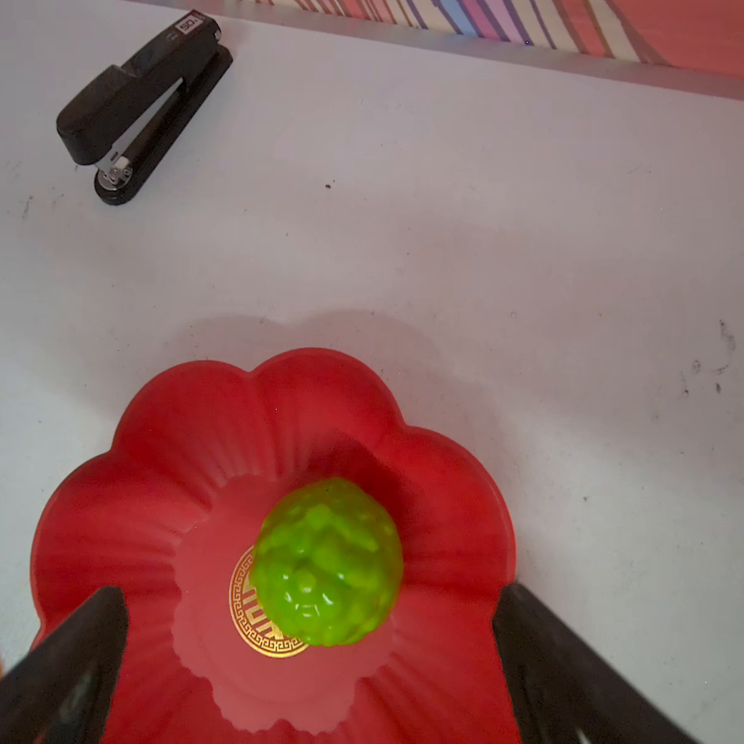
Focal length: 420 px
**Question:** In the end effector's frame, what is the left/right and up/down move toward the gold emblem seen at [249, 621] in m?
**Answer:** That's 0.034m left and 0.146m down.

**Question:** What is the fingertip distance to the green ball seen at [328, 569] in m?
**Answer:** The fingertips are 0.091m from the green ball seen at [328, 569].

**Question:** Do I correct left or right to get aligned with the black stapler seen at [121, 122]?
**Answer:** Confirmed: left.

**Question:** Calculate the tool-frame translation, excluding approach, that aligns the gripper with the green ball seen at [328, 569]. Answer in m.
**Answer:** The in-plane displacement from the gripper axis to the green ball seen at [328, 569] amounts to 0.009m right and 0.065m down.

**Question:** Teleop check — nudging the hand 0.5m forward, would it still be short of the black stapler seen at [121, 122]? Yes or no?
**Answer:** No.

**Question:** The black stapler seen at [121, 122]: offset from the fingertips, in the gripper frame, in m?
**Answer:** The TCP reaches the black stapler seen at [121, 122] after a tool-frame translation of 0.130m left, 0.102m up and 0.278m forward.

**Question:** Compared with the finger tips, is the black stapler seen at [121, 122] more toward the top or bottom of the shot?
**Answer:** The black stapler seen at [121, 122] is nearer the top of the shot than the finger tips.

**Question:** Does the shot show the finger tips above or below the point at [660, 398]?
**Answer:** The finger tips appear below the point at [660, 398] in the shot.

